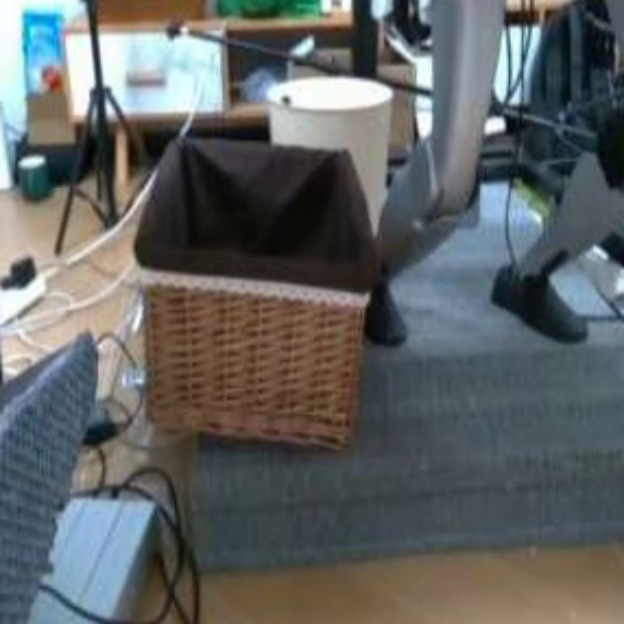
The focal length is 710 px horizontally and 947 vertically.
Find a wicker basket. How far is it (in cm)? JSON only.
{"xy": [252, 361], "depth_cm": 96.8}
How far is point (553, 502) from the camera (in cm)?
102.6
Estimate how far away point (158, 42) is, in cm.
217.1
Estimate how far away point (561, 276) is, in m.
1.466
